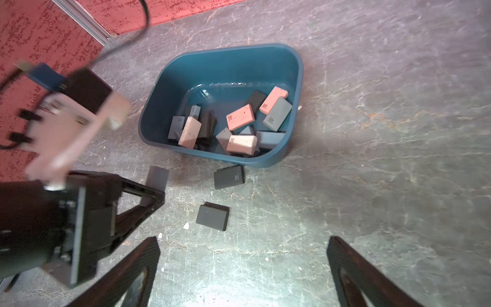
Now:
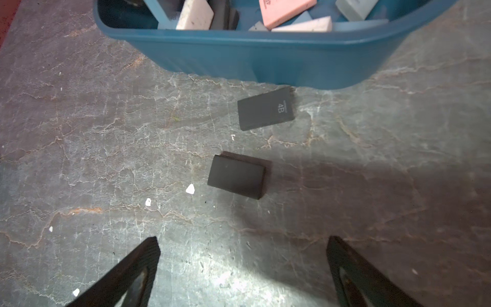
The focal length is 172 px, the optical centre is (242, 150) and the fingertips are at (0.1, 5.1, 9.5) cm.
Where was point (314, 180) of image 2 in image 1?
[254, 218]
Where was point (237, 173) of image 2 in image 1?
[213, 215]
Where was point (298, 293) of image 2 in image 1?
[244, 287]
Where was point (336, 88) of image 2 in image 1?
[265, 167]
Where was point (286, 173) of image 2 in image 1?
[240, 215]
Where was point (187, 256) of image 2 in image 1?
[183, 269]
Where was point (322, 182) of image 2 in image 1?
[258, 220]
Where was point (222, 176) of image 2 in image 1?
[204, 217]
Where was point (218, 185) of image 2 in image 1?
[202, 223]
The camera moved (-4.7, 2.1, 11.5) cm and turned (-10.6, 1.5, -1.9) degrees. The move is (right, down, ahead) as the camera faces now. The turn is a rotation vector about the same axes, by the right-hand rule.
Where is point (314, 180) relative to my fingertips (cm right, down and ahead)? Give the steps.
Match in image 1: (254, 218)
Lens distortion: small
With the camera's turn undone = (254, 218) rotated by (10.6, -1.5, 1.9) degrees = (247, 184)
Shift in x = 247 - 314 = -67 px
Pixels from centre = 247 - 242 = 5 px
Depth = (focal length * move right - pixels from centre * move ahead) / shift = (172 * (-4.7) - 5 * 11.5) / (-67) = (-808.4 - 57.5) / (-67) = -865.9 / (-67) = 12.9 cm
Right of the camera = (x - centre x) * depth / focal length = (314 - 242) * 12.9 / 172 = 5.4 cm
Down from the camera = (y - centre y) * depth / focal length = (180 - 150) * 12.9 / 172 = 2.2 cm
Offset = (right, down, depth) - fingertips = (5.4, 2.2, 12.9) - (0.1, 5.1, 9.5) = (5.3, -2.9, 3.4) cm
Is that point where the fingertips would close? no
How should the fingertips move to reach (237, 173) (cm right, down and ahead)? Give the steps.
Match in image 1: (213, 215)
Lens distortion: small
With the camera's turn undone = (213, 215) rotated by (10.6, -1.5, 1.9) degrees = (208, 180)
Shift in x = 208 - 237 = -29 px
Pixels from centre = 208 - 242 = -34 px
Depth = (focal length * move right - pixels from centre * move ahead) / shift = (172 * (-4.7) - (-34) * 11.5) / (-29) = (-808.4 - (-391)) / (-29) = -417.4 / (-29) = 14.4 cm
Right of the camera = (x - centre x) * depth / focal length = (237 - 242) * 14.4 / 172 = -0.4 cm
Down from the camera = (y - centre y) * depth / focal length = (173 - 150) * 14.4 / 172 = 1.9 cm
Offset = (right, down, depth) - fingertips = (-0.4, 1.9, 14.4) - (0.1, 5.1, 9.5) = (-0.5, -3.2, 4.9) cm
Is that point where the fingertips would close? no
